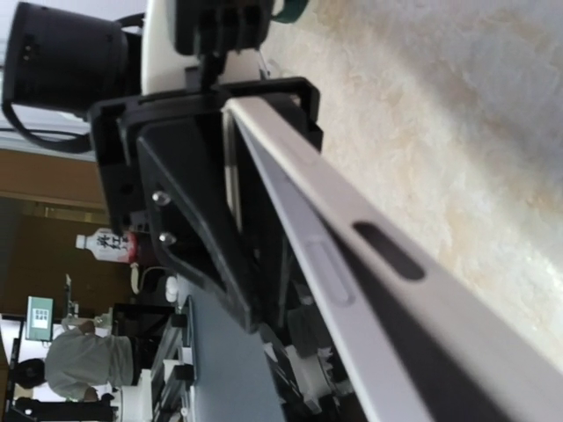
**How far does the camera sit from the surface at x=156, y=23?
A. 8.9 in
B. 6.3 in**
B

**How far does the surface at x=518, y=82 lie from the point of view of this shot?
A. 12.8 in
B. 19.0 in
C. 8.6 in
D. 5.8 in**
C

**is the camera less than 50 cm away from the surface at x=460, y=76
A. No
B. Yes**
B

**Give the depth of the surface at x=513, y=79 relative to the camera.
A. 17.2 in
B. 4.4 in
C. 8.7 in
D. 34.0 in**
C

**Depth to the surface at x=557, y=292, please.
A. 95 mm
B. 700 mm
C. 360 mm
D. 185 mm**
D

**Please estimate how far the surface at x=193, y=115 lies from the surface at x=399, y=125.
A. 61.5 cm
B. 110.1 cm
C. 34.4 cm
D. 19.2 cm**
D

